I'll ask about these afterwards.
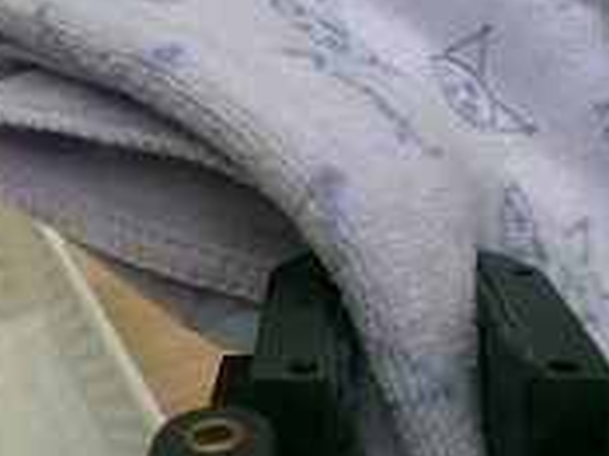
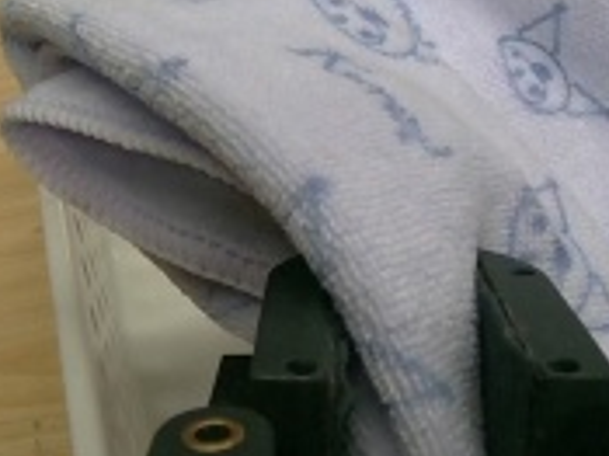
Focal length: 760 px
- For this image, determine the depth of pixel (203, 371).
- 24.3 centimeters
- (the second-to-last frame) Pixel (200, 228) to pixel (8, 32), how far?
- 3.6 centimeters
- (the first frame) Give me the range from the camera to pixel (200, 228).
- 11.2 centimeters
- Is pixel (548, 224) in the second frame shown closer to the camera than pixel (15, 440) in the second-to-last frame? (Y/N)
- Y
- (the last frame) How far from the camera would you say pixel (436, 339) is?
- 9.1 centimeters
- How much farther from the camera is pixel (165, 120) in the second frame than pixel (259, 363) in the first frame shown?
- 2.2 centimeters
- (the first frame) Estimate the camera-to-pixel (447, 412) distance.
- 8.8 centimeters
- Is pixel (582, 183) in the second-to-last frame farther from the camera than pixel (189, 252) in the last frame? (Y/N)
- Y
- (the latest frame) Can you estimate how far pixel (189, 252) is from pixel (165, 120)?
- 2.8 centimeters
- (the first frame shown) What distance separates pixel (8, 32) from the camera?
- 9.6 centimeters
